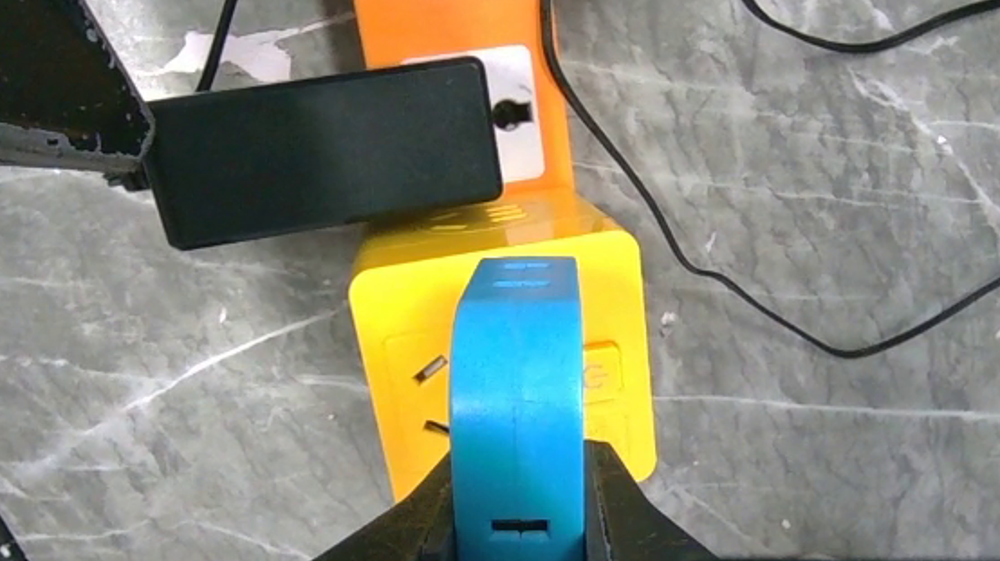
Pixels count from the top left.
Question: If the black adapter were picked up and set down at the blue plug, which way would it have moved across the image: left or right?
Answer: right

Question: If the blue plug is the reference, is the yellow socket cube at pixel column 403, row 316 farther from the camera or closer?
Answer: farther

Question: With an aperture of 0.7 inches, is the gripper wide enough for the black adapter? True or false?
Answer: false

